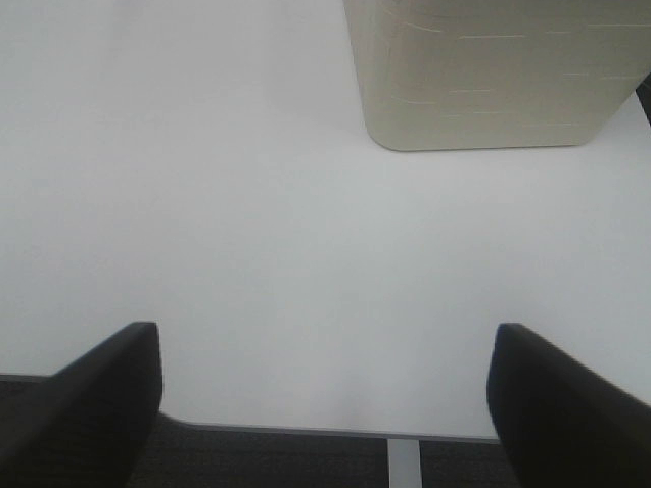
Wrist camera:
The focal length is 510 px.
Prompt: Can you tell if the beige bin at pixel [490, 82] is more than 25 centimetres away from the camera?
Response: yes

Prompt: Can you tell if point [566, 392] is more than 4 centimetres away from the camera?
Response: yes

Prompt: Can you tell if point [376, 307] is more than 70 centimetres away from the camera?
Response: no

